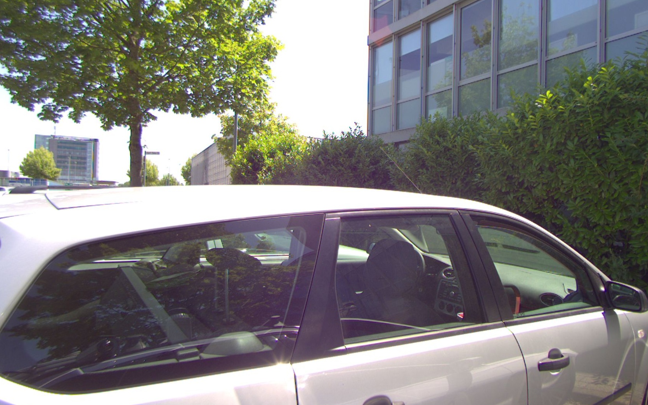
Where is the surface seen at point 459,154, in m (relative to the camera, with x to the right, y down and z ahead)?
(2.46, -0.85, 7.01)

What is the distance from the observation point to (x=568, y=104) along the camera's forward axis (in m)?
4.91

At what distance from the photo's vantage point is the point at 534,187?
5.18 meters

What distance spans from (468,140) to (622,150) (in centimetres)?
270

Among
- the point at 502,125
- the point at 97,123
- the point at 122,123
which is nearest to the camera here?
the point at 502,125

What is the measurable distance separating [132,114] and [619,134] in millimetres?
9093

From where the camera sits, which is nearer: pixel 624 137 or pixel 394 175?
pixel 624 137

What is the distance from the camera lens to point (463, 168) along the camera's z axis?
23.5 ft

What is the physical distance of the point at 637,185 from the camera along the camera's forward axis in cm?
428

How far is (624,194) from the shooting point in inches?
167

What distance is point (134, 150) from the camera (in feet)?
29.3

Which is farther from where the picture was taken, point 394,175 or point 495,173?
point 394,175

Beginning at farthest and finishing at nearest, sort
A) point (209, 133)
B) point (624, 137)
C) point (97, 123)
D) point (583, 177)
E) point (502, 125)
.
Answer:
point (209, 133), point (97, 123), point (502, 125), point (583, 177), point (624, 137)

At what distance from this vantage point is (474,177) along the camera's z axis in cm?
619

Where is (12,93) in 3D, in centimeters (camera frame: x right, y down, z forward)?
(-716, -240, 857)

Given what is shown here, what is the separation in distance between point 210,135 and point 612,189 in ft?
59.2

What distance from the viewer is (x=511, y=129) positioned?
17.7 feet

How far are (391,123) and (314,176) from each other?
486 cm

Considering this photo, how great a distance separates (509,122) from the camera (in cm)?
547

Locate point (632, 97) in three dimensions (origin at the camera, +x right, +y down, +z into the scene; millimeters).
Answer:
(3481, -1138, 4391)

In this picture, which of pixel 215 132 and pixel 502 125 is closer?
pixel 502 125

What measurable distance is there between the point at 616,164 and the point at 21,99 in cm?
1136

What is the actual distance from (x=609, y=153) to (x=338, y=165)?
204 inches
